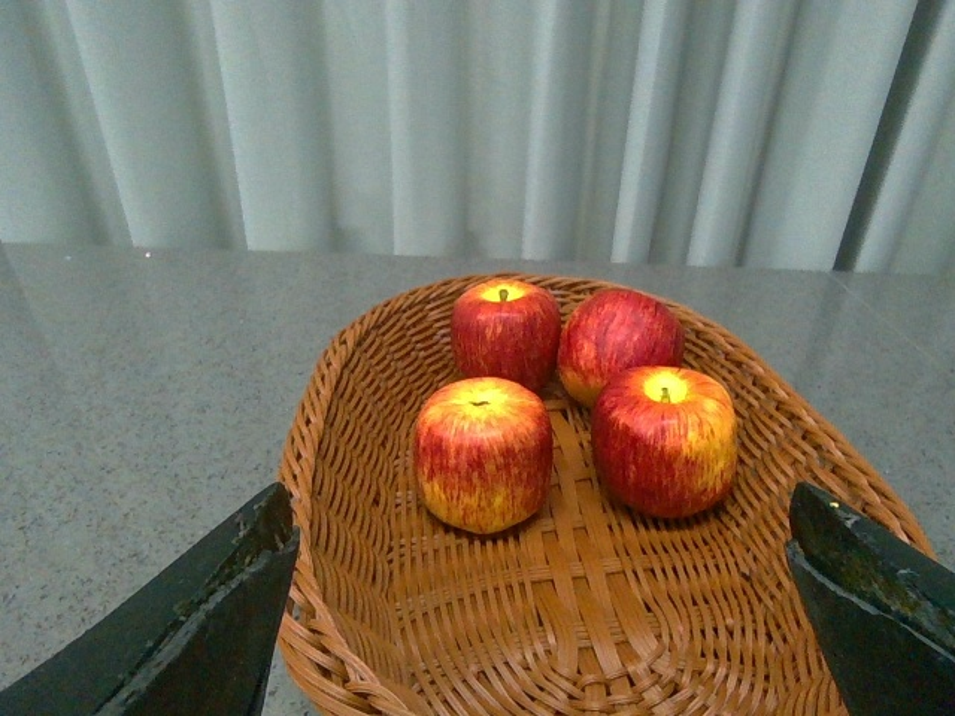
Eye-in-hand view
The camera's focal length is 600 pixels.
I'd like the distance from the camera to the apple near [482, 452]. 0.250 m.
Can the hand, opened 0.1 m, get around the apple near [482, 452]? Yes.
